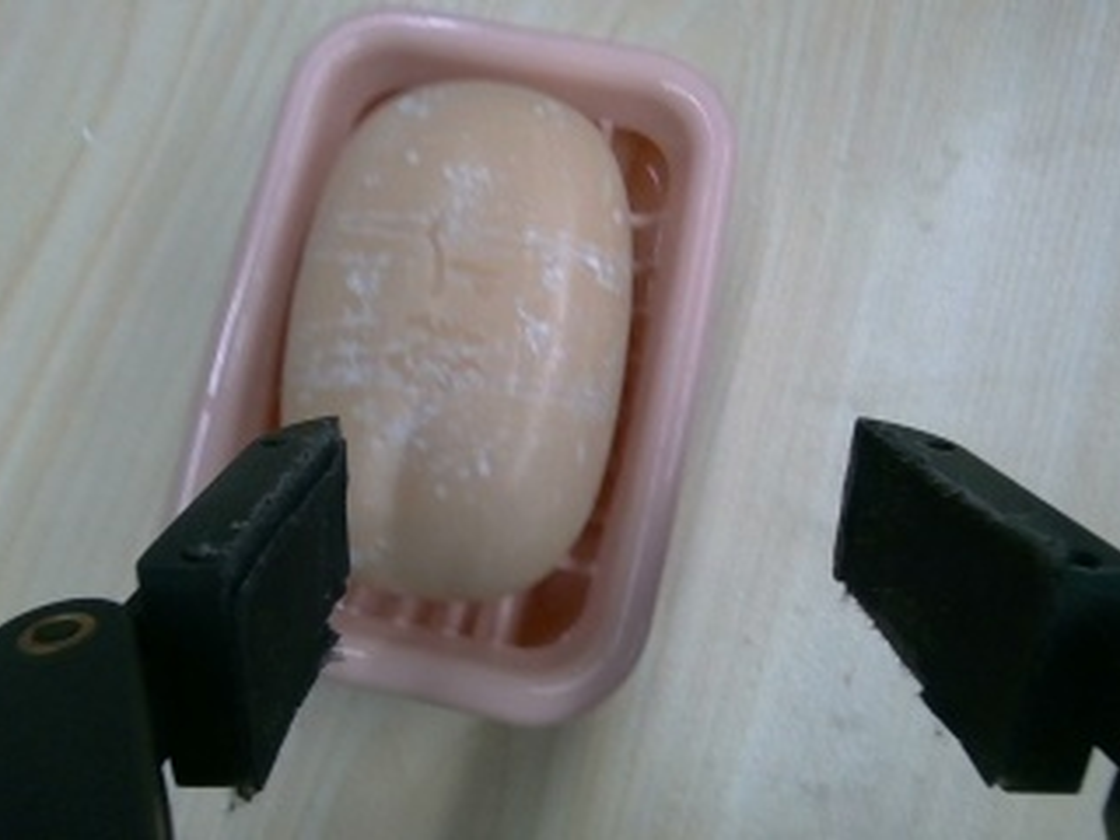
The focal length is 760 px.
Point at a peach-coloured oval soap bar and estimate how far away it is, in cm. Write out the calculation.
Pixel: (460, 327)
Edge pixels: (421, 591), (493, 85)
Apparent size = √((493 − 421)² + (591 − 85)²) = 511 px
Physical size ≈ 8.9 cm
Distance from the camera = focal length × physical size ÷ apparent size = 760 × 8.9 ÷ 511 = 13.2 cm
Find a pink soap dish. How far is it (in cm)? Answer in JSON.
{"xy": [519, 656], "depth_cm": 13.0}
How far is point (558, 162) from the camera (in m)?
0.13
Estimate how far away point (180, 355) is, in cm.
16.8
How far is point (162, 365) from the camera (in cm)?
16.8
